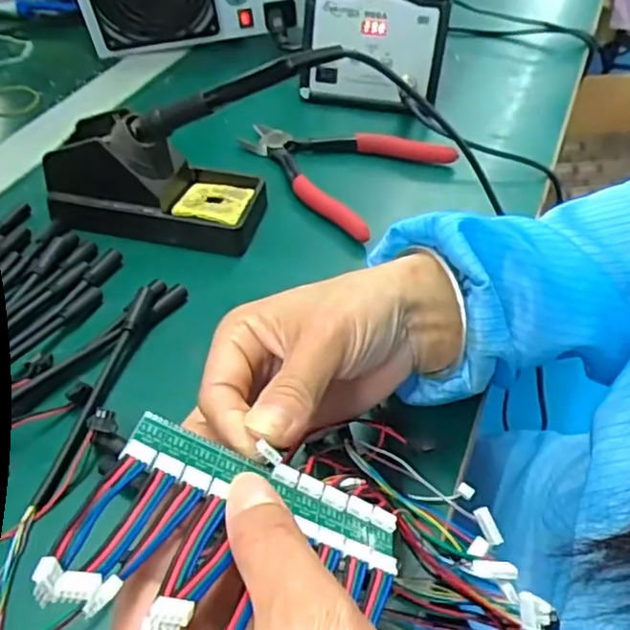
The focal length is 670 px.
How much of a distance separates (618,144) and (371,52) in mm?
1664

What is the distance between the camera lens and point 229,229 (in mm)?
473

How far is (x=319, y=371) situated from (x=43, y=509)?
0.17m

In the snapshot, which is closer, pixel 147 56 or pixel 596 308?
pixel 596 308

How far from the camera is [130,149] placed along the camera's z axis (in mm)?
463

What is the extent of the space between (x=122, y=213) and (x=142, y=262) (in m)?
0.04

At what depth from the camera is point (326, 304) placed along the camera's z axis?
275 mm

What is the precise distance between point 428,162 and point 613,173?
166.3 cm

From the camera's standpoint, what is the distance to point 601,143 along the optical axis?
2033 mm

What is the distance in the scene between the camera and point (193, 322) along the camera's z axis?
1.440 feet

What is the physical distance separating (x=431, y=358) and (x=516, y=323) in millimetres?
45

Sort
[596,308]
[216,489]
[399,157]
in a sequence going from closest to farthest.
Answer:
[216,489] < [596,308] < [399,157]

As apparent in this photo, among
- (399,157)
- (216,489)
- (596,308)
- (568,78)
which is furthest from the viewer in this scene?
(568,78)

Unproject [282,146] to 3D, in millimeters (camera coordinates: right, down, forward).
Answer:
(-28, -145, 571)

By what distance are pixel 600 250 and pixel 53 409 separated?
30.6 cm

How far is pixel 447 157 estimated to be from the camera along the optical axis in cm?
57.2

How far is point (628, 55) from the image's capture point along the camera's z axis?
2.42m

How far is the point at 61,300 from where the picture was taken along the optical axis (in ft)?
1.43

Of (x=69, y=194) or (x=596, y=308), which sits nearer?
(x=596, y=308)

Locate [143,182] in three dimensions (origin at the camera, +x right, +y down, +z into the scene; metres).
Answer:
(-0.122, -0.094, 0.471)

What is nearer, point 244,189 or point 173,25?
point 244,189

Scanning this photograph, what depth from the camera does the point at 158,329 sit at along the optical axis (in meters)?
0.42

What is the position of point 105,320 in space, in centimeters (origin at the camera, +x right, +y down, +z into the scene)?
(-13.5, 0.3, 42.8)
